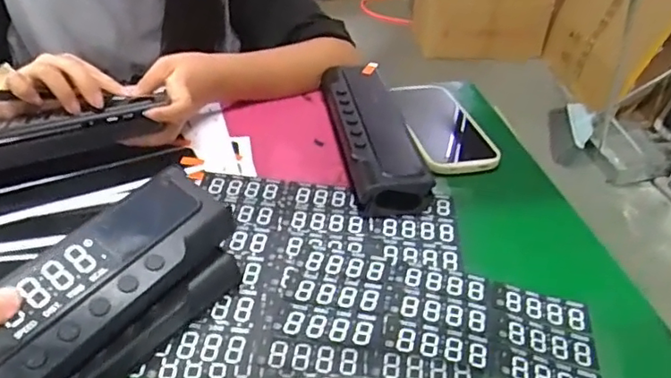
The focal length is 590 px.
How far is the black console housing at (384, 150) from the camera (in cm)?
61.6
